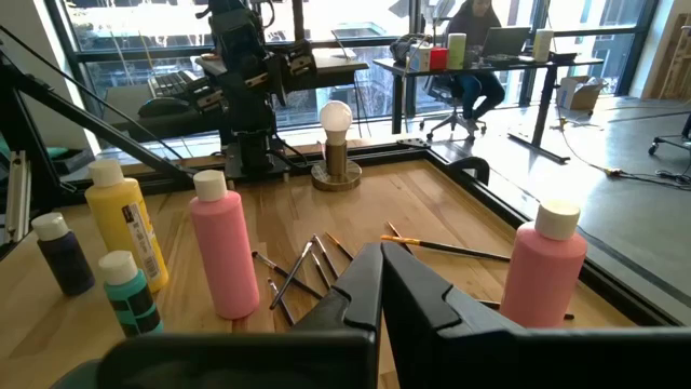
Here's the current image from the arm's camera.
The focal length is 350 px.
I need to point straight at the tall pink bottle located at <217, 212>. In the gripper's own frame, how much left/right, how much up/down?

Left: 13.5 cm, then down: 7.2 cm

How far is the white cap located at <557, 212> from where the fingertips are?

19.5 cm

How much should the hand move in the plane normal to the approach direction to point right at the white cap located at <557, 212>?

Right: 13.6 cm, then down: 4.4 cm

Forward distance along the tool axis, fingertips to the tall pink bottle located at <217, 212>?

19.8 cm

